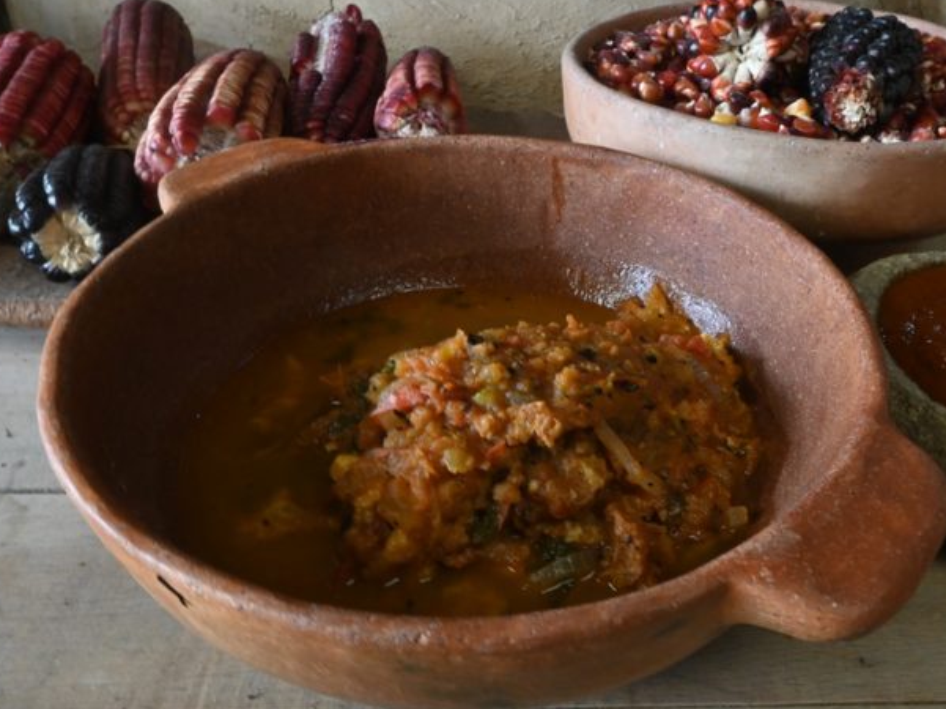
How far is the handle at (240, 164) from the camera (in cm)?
33.5
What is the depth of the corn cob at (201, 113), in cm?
42.8
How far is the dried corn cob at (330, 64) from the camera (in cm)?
47.0
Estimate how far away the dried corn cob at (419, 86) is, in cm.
47.5
